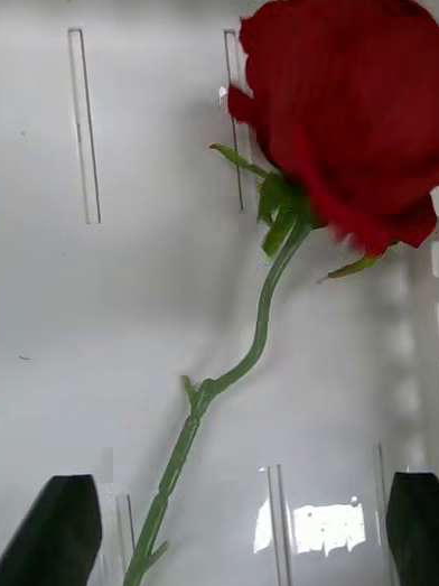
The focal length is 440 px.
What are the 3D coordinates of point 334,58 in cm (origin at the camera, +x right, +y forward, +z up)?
(3.2, 11.6, 6.5)

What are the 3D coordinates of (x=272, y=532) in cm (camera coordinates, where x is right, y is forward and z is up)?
(2.2, 18.1, -9.6)

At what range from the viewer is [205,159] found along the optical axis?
0.560ft

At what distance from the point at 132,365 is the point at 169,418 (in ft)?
0.082

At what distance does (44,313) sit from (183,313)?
2.00 inches

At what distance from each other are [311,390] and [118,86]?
0.142 metres

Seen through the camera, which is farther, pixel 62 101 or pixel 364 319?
pixel 364 319

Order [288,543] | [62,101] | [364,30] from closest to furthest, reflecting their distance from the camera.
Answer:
1. [364,30]
2. [62,101]
3. [288,543]

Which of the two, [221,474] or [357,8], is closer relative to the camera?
[357,8]

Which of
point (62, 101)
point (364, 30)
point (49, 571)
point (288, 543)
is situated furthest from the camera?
point (288, 543)

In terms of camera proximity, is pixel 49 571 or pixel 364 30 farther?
pixel 364 30

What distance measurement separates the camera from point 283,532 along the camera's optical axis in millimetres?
182

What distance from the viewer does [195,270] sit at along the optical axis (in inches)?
6.76

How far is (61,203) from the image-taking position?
163 mm

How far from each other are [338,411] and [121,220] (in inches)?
4.61

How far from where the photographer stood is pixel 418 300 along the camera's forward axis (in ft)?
0.602

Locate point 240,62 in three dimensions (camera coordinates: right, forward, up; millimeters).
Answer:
(8, 172, 93)

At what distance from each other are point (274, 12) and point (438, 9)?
78mm

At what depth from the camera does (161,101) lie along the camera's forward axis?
16.7 centimetres

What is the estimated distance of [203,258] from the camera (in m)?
0.172

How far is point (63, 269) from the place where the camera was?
0.537 feet

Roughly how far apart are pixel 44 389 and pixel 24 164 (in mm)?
83

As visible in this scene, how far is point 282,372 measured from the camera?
17.9 centimetres
